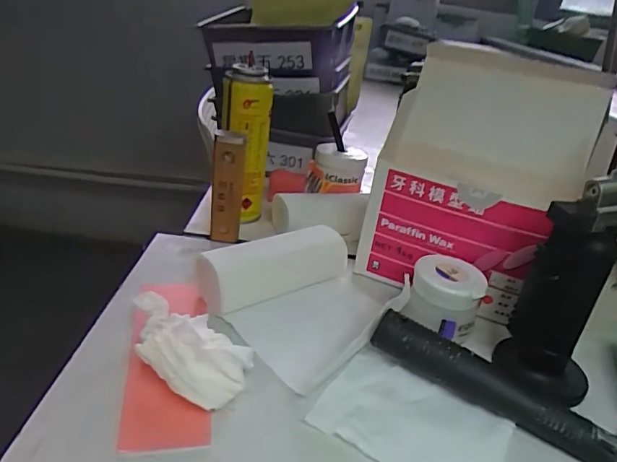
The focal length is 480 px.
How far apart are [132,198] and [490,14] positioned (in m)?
1.083

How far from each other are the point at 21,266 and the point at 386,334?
153.2cm

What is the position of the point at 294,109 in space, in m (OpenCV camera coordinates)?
(-0.014, -0.124, 0.487)

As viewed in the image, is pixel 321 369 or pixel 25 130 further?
pixel 25 130

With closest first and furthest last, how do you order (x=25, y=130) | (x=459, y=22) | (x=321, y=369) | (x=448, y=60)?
(x=321, y=369)
(x=448, y=60)
(x=459, y=22)
(x=25, y=130)

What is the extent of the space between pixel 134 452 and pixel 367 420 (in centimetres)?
12.7

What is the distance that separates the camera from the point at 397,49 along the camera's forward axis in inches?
39.30

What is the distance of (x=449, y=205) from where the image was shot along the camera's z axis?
34.4 centimetres

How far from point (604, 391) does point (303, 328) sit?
0.203m

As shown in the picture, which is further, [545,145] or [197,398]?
[545,145]

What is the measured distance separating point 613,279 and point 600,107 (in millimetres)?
131

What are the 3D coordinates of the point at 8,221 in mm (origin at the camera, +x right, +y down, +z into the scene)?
(-902, -29, 1435)

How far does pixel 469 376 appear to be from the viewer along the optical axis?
28.5cm

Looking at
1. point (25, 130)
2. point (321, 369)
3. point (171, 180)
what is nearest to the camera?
point (321, 369)

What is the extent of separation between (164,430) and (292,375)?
0.081 m

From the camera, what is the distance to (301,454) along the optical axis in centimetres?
25.3

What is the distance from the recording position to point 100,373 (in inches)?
11.00

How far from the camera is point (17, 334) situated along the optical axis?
5.112ft

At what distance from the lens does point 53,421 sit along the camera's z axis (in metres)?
0.248

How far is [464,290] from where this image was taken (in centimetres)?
31.7

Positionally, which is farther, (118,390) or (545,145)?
(545,145)

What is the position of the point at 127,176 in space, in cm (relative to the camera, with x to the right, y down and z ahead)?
(-51.8, -15.6, 136.6)

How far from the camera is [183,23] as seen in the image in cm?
46.2
